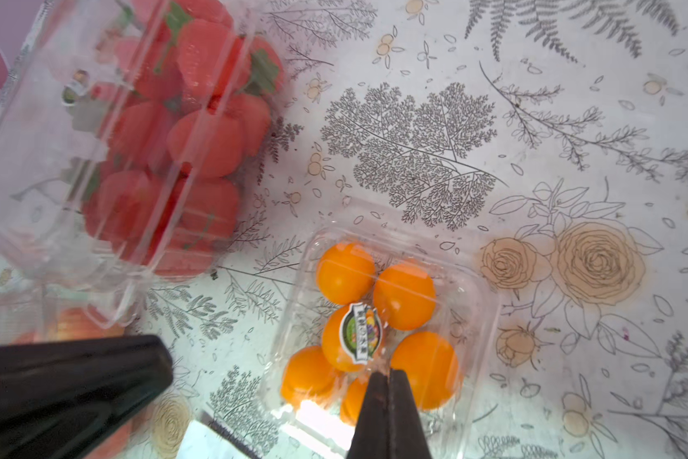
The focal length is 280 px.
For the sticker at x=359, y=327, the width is 2.0 cm.
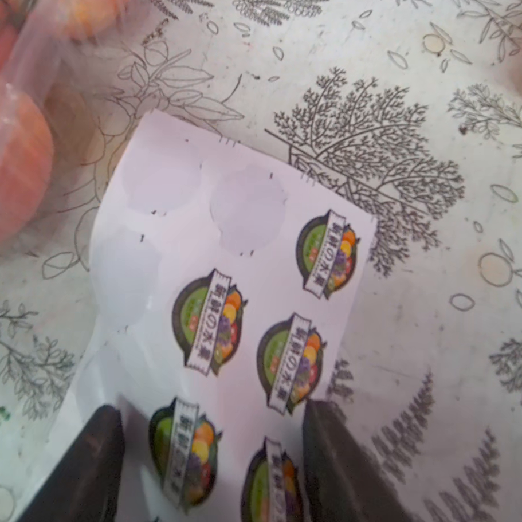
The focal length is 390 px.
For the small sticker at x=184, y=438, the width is 1.5 cm.
